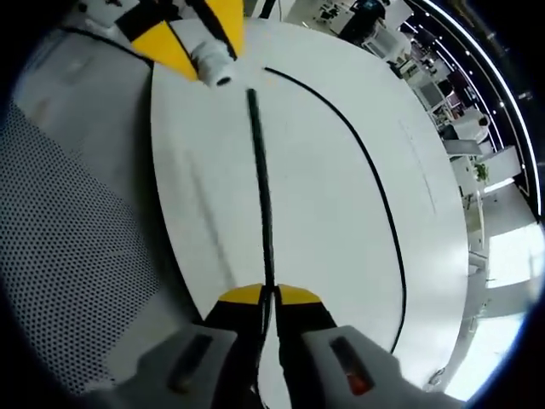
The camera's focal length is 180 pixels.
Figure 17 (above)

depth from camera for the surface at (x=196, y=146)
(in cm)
18.0 centimeters
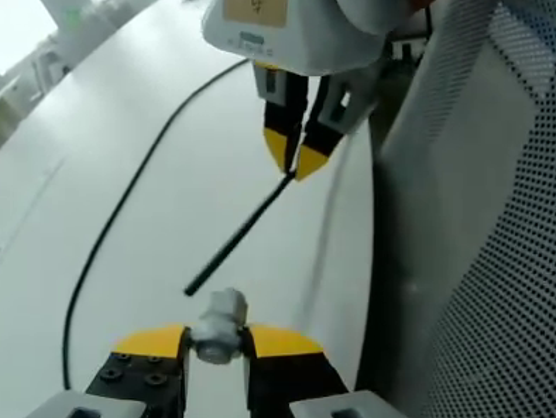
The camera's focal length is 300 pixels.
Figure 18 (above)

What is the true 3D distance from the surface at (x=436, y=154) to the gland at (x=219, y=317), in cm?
19.4 centimeters
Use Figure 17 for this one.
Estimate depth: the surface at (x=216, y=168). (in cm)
18.3 centimeters
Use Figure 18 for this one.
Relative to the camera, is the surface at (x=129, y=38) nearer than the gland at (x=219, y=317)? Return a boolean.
False
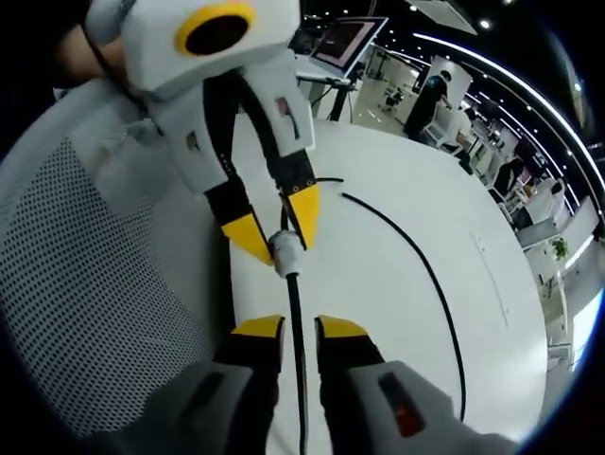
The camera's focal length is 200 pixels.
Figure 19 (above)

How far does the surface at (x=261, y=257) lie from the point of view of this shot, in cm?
12.8 centimeters
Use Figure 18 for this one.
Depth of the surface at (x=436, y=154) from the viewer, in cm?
20.7 centimeters
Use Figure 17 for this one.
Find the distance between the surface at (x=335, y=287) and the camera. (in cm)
19.8 centimeters
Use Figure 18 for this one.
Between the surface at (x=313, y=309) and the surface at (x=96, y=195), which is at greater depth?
The surface at (x=96, y=195)
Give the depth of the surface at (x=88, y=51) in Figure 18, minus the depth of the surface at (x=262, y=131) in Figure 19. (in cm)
101.1 centimeters
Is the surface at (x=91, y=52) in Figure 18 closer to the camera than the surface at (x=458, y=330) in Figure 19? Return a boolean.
False
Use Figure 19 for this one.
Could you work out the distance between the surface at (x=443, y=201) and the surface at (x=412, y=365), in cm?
43.7 centimeters
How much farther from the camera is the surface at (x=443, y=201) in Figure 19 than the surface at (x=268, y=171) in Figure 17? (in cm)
24.5 centimeters
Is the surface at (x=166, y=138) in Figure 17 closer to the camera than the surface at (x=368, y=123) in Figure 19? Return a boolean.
True
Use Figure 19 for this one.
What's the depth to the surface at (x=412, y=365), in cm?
19.1 centimeters
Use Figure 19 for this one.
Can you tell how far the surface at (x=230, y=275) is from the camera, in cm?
22.6 centimeters
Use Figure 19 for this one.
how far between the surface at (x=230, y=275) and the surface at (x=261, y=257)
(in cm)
12.1 centimeters
